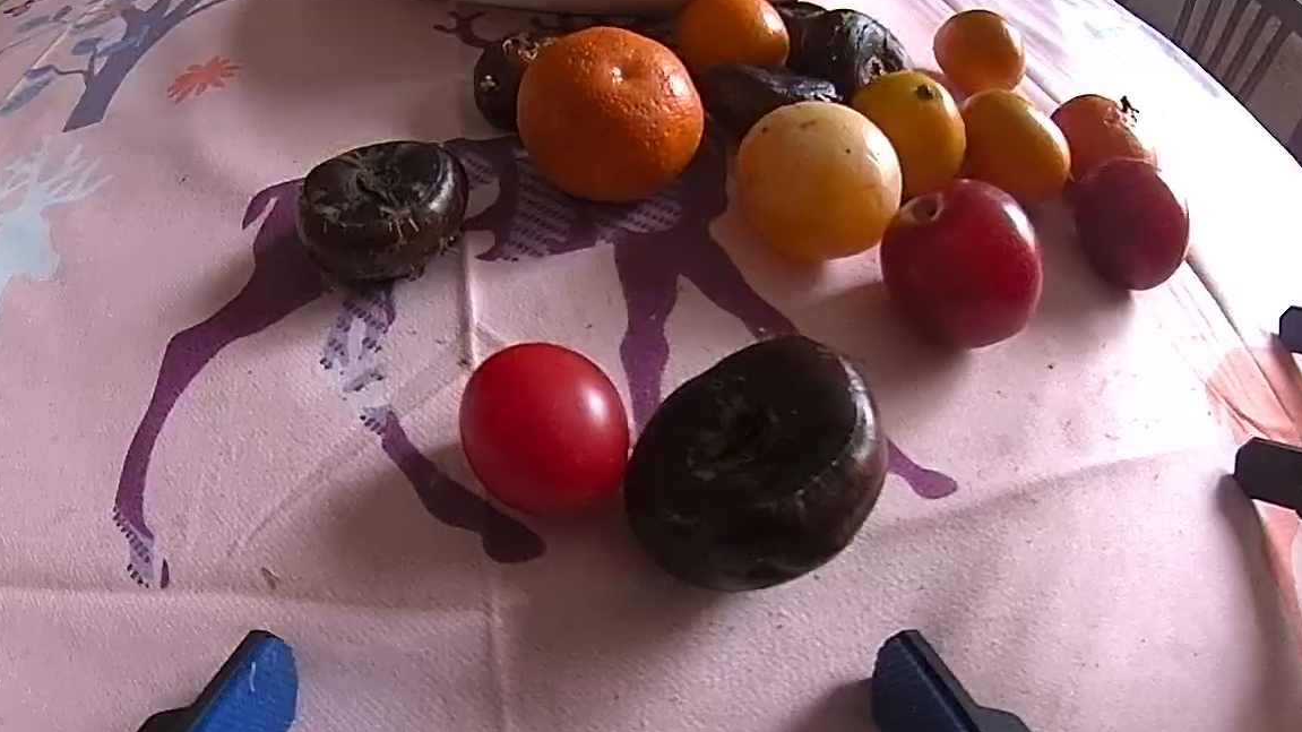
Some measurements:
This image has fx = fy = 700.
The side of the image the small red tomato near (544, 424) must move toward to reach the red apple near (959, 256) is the right.
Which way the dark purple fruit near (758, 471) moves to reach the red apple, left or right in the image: right.
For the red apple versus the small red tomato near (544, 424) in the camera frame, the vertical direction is up.
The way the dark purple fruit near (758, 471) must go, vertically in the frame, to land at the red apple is up.
